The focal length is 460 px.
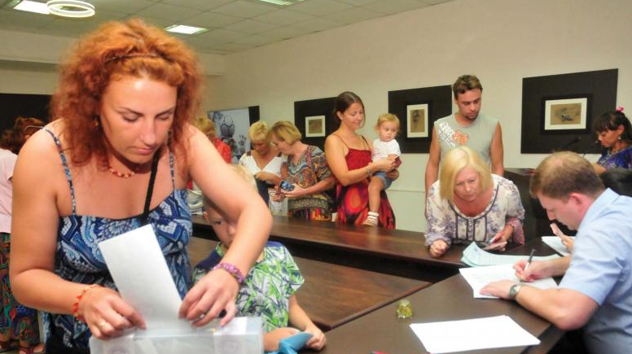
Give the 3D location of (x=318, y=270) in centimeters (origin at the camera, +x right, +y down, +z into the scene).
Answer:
(1, 46, 229)

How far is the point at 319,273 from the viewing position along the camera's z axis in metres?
2.25

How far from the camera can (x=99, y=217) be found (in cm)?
91

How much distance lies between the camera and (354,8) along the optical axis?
18.3 ft

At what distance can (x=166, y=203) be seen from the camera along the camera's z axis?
3.19ft

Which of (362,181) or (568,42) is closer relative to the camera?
(362,181)

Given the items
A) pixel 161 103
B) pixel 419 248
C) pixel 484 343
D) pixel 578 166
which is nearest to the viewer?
pixel 161 103

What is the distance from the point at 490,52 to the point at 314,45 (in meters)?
2.70

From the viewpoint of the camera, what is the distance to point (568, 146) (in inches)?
183

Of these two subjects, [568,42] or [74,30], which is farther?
[74,30]

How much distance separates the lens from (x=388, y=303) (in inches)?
65.5

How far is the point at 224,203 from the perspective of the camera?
3.21 ft

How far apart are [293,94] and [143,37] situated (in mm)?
6496

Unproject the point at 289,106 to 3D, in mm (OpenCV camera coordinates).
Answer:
(-423, -1130, 7366)

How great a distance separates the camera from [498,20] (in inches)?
196

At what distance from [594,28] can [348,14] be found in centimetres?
272

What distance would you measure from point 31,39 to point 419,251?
637 cm

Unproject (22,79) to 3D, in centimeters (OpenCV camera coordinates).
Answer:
(-443, -147, 694)

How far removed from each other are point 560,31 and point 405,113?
75.7 inches

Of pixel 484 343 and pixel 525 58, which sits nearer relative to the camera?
pixel 484 343

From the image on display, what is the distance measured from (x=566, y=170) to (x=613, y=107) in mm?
3464

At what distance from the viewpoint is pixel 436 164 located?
11.5 feet

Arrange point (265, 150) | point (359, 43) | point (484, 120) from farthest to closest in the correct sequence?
point (359, 43) → point (265, 150) → point (484, 120)
